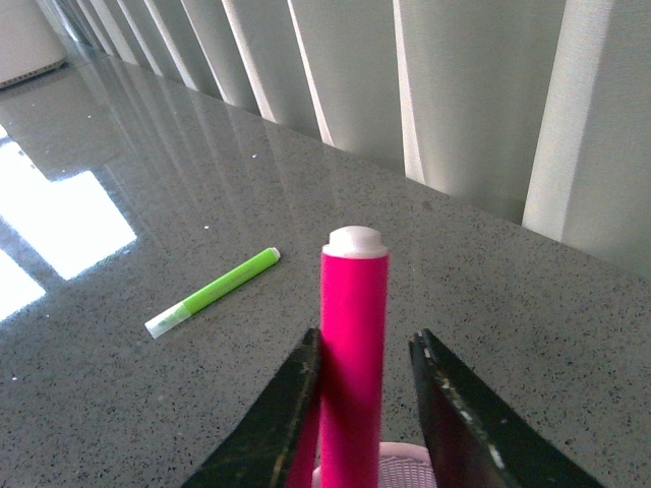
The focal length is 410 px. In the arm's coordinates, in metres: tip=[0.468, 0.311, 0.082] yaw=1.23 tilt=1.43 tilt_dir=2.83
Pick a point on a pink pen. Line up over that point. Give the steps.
Pink pen: at (356, 256)
Going straight down, the gripper lands at: (357, 339)
Offset right in the image ~ 0.004 m
Offset up in the image ~ -0.001 m
Image right, in the arm's axes = (cos(yaw), sin(yaw)) = (cos(1.23), sin(1.23)) = (0.334, 0.942)
Image up, in the arm's axes = (-sin(yaw), cos(yaw)) = (-0.942, 0.334)
Move = offset right * image right + offset up * image up = 0.004 * (0.334, 0.942) + (-0.001) * (-0.942, 0.334) = (0.002, 0.003) m
Target = tip + move = (0.468, 0.311) + (0.002, 0.003) = (0.470, 0.314) m
Length of the move = sqrt(0.002**2 + 0.003**2) = 0.004 m
Lined up already (within 0.02 m)? 0.004 < 0.02, so yes
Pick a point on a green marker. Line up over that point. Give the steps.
Green marker: at (268, 258)
Going straight down, the gripper lands at: (357, 339)
Offset right in the image ~ -0.100 m
Offset up in the image ~ 0.236 m
Image right, in the arm's axes = (cos(yaw), sin(yaw)) = (cos(1.23), sin(1.23)) = (0.334, 0.942)
Image up, in the arm's axes = (-sin(yaw), cos(yaw)) = (-0.942, 0.334)
Move = offset right * image right + offset up * image up = -0.100 * (0.334, 0.942) + 0.236 * (-0.942, 0.334) = (-0.256, -0.015) m
Target = tip + move = (0.468, 0.311) + (-0.256, -0.015) = (0.212, 0.296) m
Length of the move = sqrt((-0.256)**2 + (-0.015)**2) = 0.256 m
Lined up already (within 0.02 m)? 0.256 >= 0.02, so no
